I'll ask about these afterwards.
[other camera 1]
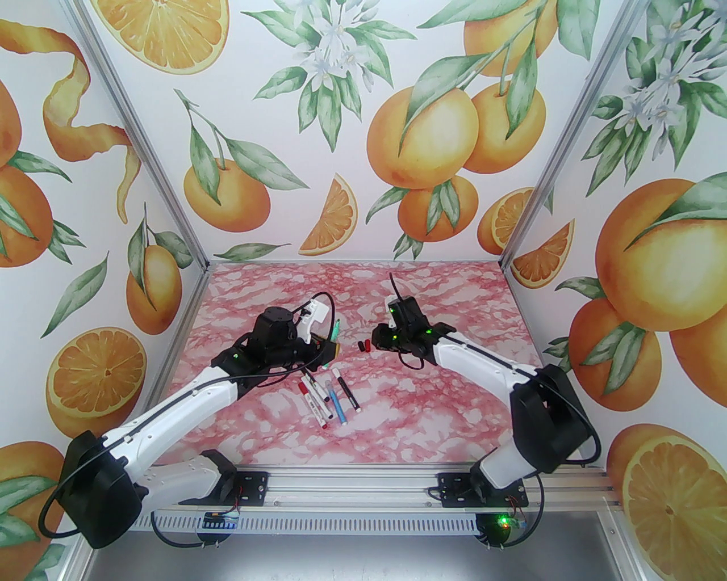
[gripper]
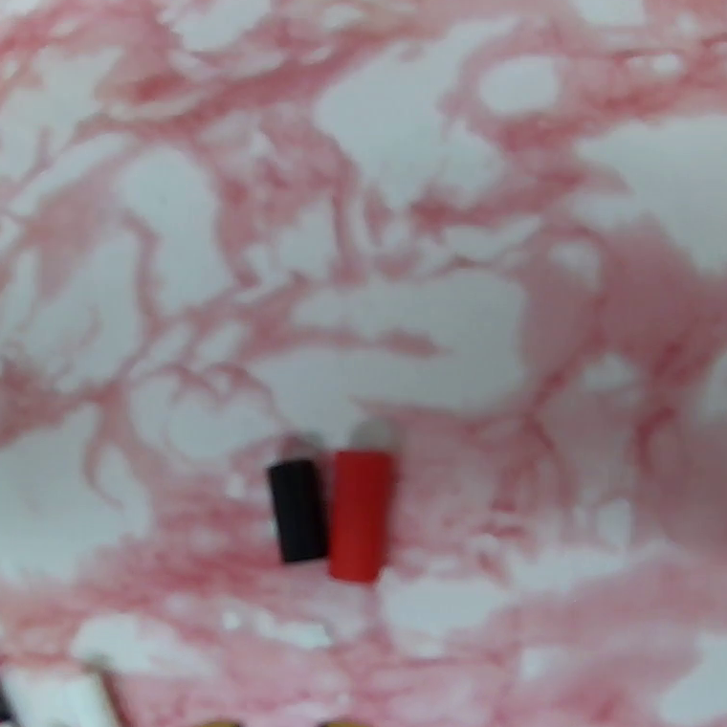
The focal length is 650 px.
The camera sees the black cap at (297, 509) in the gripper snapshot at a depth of 7.5 in.
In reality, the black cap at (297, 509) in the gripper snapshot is 0.6 in wide.
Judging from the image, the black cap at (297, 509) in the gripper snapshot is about 1.2 in long.
